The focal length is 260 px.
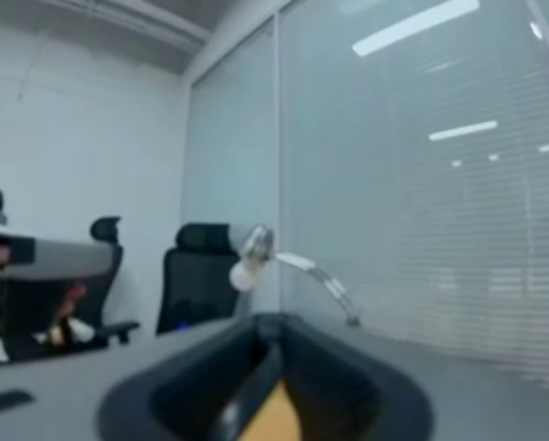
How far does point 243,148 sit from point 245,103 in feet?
0.934

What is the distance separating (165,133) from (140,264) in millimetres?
1121

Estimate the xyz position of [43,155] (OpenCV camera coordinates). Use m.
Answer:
(-1.650, -0.429, 1.402)

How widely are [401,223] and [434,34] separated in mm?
641

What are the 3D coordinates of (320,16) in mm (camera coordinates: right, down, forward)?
(224, -959, 984)

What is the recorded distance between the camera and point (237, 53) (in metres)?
1.491

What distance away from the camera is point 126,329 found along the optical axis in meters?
1.095

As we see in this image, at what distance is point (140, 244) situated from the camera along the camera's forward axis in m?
1.862

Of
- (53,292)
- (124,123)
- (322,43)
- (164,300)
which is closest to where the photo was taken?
(53,292)

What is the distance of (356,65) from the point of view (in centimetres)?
86.6

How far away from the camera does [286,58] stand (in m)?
1.149

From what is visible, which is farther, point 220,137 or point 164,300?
point 220,137

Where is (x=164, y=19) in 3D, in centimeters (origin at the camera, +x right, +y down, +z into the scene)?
(-84.6, -152.1, 151.6)

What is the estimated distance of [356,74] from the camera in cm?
86.6

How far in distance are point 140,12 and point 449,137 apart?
2181 mm

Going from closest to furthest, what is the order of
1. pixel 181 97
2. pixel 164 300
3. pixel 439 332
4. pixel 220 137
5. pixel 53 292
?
pixel 53 292, pixel 439 332, pixel 164 300, pixel 220 137, pixel 181 97

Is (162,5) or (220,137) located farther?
(162,5)

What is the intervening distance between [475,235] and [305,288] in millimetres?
647

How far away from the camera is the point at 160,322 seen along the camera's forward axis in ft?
4.189

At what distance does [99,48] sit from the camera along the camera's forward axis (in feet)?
5.307

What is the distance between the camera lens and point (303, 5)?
1.062 m

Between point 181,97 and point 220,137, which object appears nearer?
point 220,137

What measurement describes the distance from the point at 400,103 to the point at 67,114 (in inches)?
85.02
